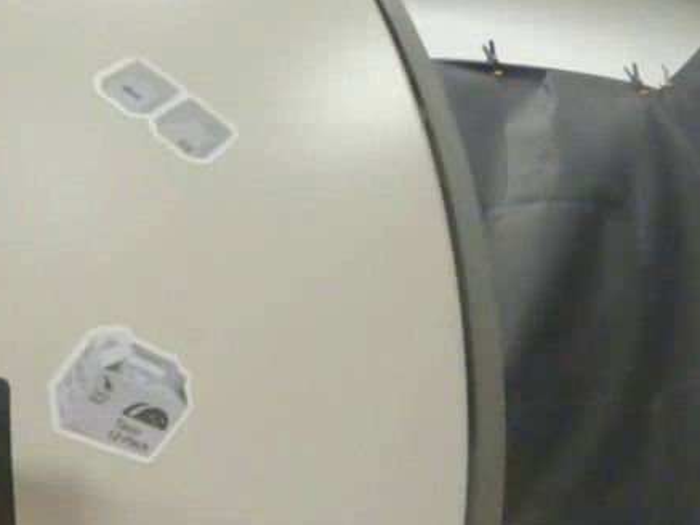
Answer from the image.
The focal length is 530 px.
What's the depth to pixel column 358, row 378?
22.5 cm from the camera.

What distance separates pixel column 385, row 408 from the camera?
Somewhere near 22.4 cm.

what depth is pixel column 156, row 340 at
That's 20.4 cm.

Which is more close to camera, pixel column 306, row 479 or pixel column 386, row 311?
It's pixel column 306, row 479.

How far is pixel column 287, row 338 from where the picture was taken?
Pixel column 287, row 338 sits about 22.2 cm away.

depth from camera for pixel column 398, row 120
Estimated at 28.4 cm.

